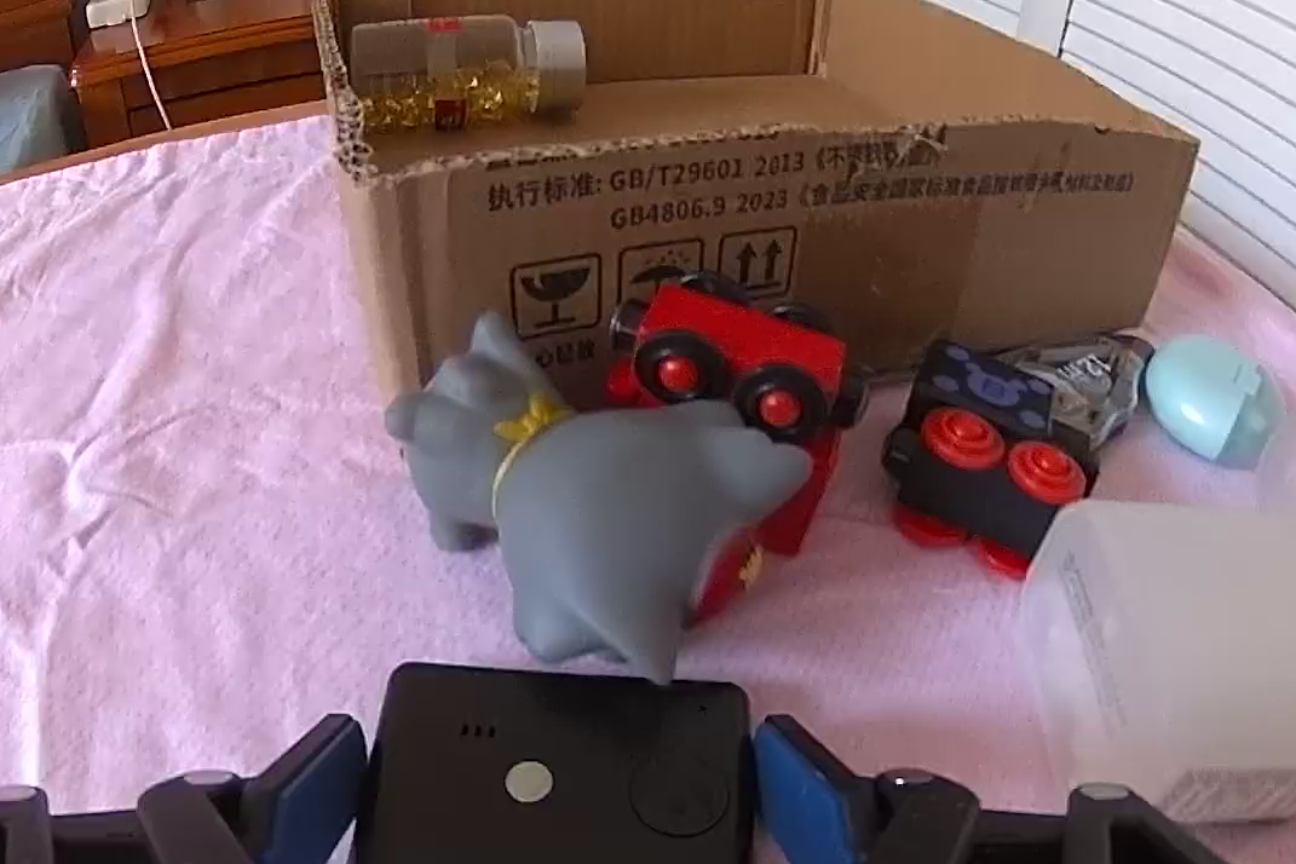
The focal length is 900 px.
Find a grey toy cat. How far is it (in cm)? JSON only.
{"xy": [621, 518], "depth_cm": 15.5}
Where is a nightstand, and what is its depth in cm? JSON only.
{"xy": [231, 53], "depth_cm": 76.7}
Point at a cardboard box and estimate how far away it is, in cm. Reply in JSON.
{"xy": [836, 140], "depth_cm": 18.4}
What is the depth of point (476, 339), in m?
0.182
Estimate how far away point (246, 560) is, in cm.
19.6
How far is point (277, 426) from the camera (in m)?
0.230
